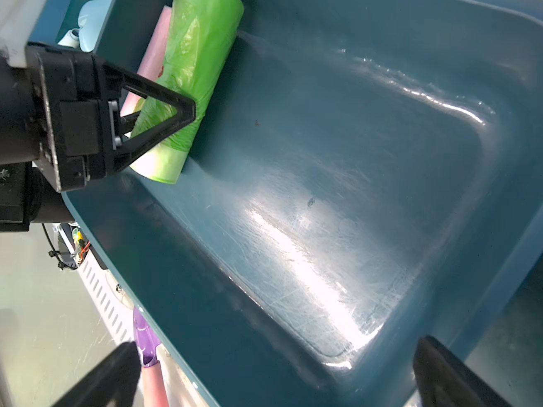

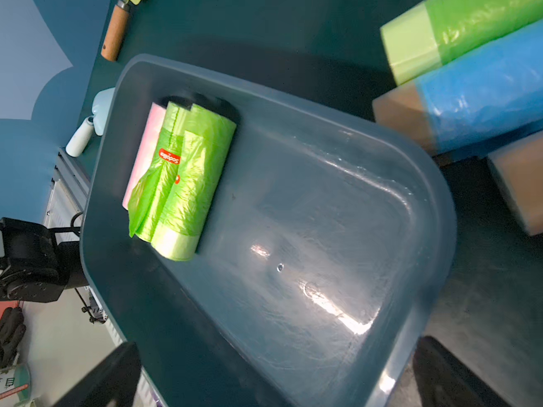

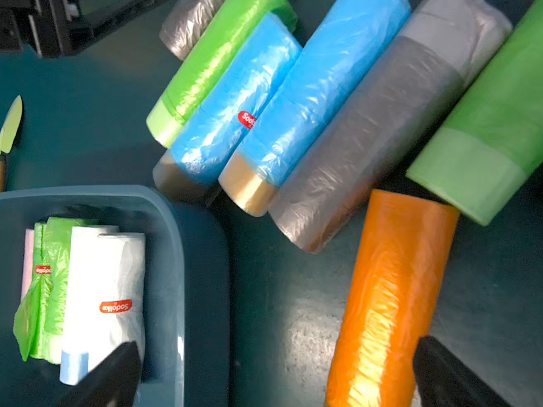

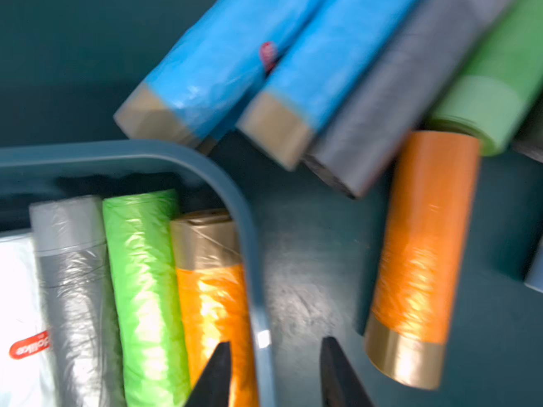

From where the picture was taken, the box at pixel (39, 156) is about 5.1 inches away.
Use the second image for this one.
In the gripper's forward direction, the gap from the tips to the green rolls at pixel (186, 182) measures 7.8 inches.
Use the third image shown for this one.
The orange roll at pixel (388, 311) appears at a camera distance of 5.6 inches.
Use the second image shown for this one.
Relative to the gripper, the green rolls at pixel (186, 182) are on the left.
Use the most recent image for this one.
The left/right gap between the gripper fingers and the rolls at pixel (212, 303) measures 1.4 inches to the left.
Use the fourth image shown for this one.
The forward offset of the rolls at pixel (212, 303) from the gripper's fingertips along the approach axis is 2.4 inches.
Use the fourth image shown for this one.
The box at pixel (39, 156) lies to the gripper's left.
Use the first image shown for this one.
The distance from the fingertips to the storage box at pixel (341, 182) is 5.8 inches.
